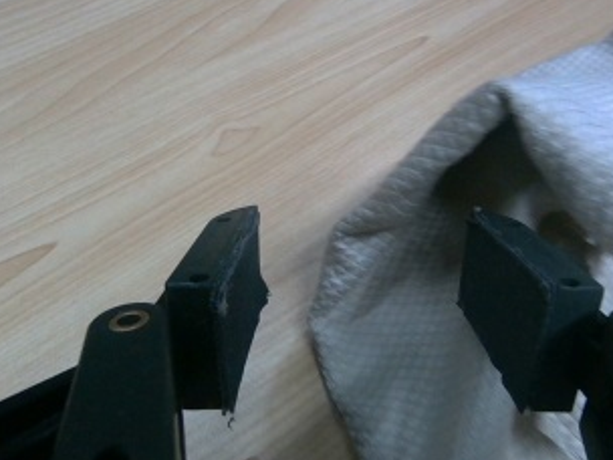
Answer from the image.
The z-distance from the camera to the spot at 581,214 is 78 millimeters.
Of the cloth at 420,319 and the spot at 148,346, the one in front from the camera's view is the spot at 148,346.
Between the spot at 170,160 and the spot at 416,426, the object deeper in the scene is the spot at 170,160.
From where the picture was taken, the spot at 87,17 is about 221 millimeters away.
